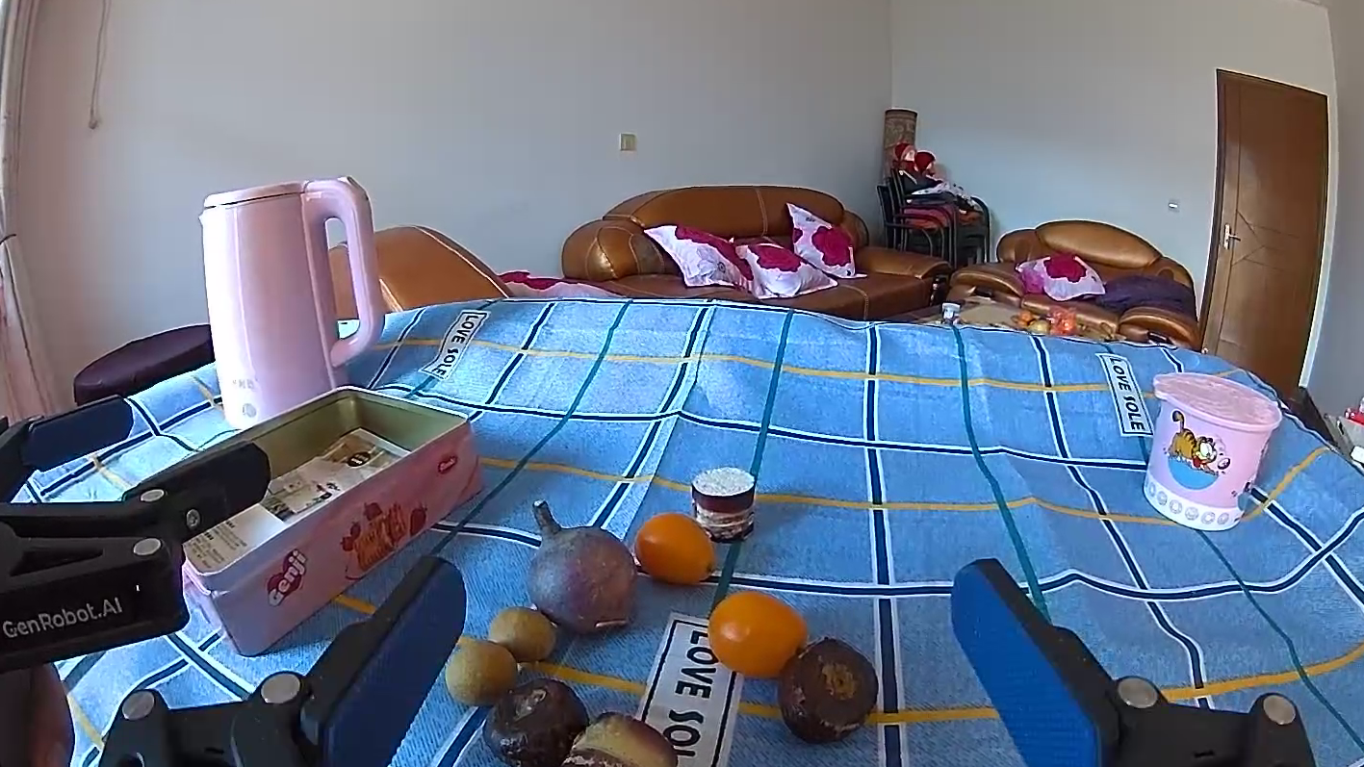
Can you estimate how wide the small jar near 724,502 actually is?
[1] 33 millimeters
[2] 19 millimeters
[1]
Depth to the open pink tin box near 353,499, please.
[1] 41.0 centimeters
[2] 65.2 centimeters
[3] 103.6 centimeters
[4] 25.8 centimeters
[4]
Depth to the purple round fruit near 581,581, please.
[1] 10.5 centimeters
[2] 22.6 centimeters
[2]
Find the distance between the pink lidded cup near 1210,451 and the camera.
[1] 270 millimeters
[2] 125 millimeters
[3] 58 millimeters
[1]
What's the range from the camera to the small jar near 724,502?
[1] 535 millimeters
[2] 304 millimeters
[2]
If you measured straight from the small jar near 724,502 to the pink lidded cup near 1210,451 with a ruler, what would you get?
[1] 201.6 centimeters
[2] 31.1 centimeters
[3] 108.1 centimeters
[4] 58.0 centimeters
[2]
